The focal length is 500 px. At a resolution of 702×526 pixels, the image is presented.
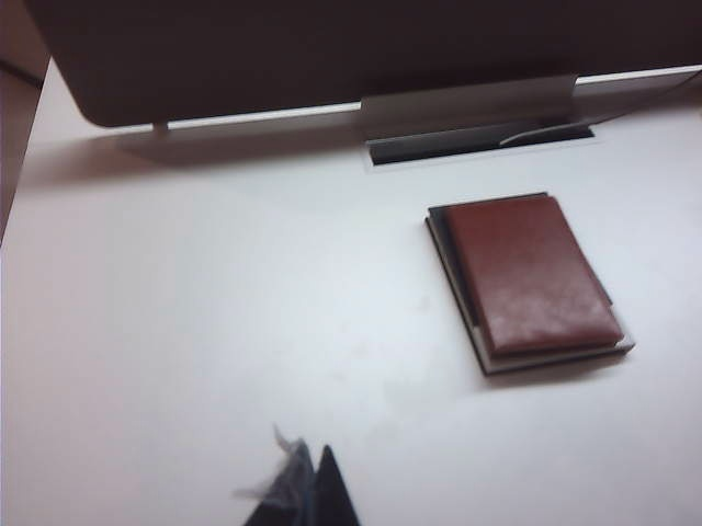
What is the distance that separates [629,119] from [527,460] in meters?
0.637

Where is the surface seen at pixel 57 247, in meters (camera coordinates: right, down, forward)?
(-0.399, -0.023, 0.660)

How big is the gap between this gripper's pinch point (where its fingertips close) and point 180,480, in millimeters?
459

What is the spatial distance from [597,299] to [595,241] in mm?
143

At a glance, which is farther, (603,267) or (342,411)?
(603,267)

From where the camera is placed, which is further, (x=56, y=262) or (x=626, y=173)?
(x=626, y=173)

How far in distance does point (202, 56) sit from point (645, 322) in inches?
26.88

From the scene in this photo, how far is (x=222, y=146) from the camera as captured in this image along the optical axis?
791 mm

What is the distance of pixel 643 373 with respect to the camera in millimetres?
568

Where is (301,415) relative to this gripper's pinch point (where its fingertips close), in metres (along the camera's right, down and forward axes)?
(-0.054, 0.123, 0.434)

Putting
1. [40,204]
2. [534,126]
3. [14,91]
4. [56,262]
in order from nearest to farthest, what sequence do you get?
[56,262] → [40,204] → [534,126] → [14,91]

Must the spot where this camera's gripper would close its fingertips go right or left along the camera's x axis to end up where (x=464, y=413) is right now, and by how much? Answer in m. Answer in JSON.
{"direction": "right", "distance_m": 0.121}

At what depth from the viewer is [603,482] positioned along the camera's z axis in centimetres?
49.5

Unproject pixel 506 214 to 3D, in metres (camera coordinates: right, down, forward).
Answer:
(0.191, -0.066, 0.653)

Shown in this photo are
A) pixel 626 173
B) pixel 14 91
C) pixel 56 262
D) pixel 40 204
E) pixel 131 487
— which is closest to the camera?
pixel 131 487

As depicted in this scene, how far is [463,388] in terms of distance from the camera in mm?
552

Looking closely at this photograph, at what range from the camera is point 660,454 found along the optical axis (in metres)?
0.513

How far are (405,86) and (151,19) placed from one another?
0.380 metres

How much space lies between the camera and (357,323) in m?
0.599

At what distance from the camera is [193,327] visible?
1.942 ft

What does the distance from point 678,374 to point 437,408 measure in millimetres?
282

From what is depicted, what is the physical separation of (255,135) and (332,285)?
32.5 centimetres

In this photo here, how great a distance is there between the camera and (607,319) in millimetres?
558

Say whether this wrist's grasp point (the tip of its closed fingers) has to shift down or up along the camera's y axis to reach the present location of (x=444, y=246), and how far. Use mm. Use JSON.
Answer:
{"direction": "up", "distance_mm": 62}

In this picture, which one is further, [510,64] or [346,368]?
[510,64]

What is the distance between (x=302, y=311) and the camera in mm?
607

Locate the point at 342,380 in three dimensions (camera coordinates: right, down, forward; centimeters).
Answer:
(-2.0, 13.0, 55.4)
